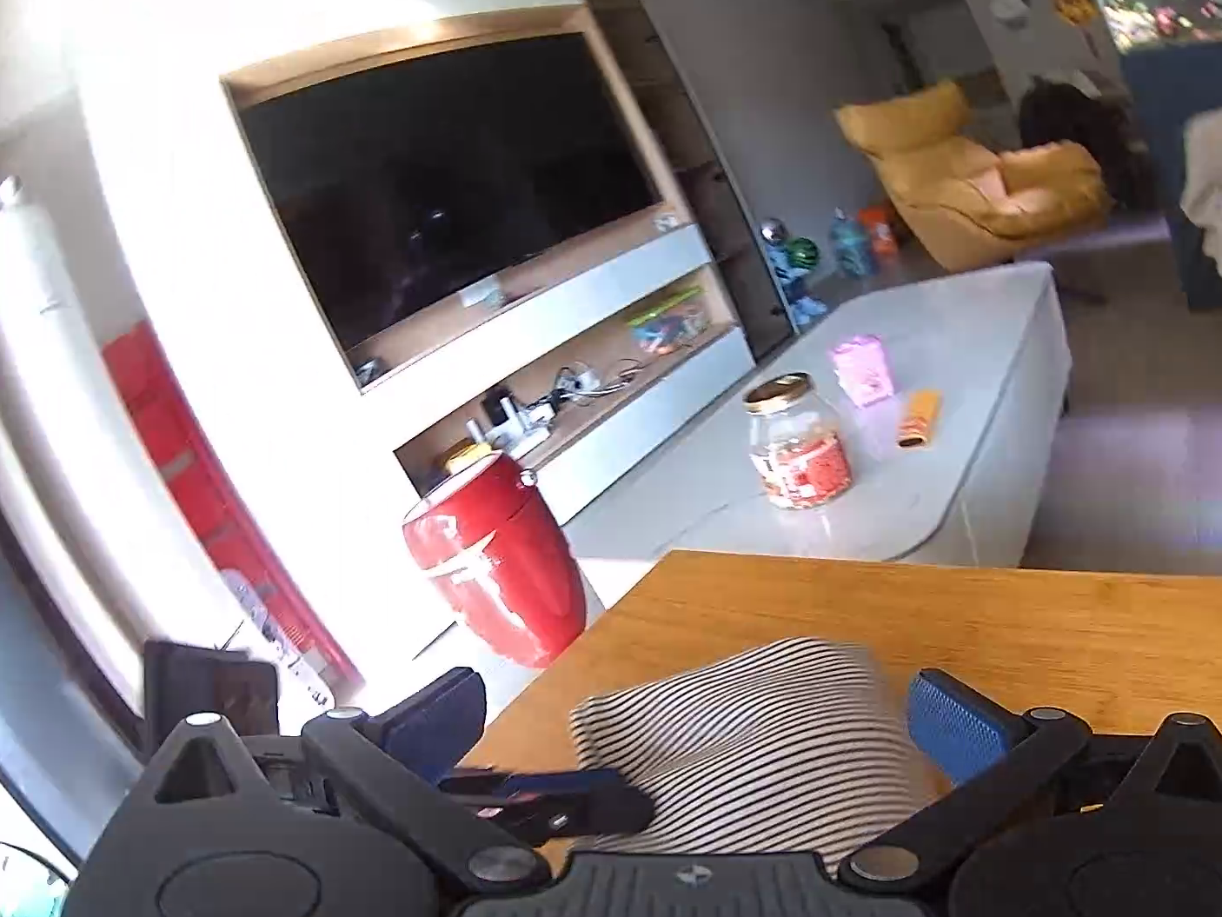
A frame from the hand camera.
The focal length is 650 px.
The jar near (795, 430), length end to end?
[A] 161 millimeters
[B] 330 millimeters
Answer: A
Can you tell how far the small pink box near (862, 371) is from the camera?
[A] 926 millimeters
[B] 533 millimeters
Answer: A
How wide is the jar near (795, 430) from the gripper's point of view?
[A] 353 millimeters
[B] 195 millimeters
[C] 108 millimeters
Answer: C
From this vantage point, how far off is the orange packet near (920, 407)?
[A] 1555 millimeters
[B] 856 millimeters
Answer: B
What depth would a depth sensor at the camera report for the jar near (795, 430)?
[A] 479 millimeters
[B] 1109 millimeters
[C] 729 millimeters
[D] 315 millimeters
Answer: C
